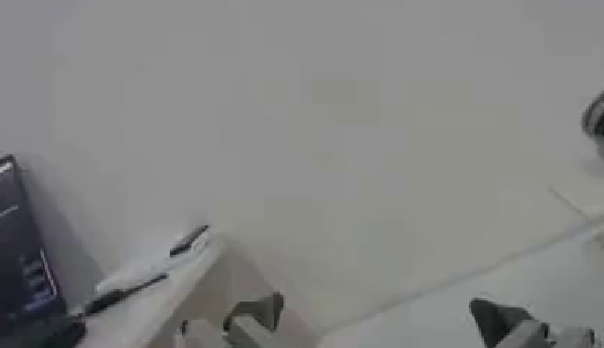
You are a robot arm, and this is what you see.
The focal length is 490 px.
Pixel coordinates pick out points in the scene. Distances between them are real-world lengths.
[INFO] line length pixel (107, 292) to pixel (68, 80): 31.0 centimeters.
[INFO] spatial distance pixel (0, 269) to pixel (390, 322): 58.9 centimeters.
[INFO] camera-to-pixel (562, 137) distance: 61.2 centimeters.
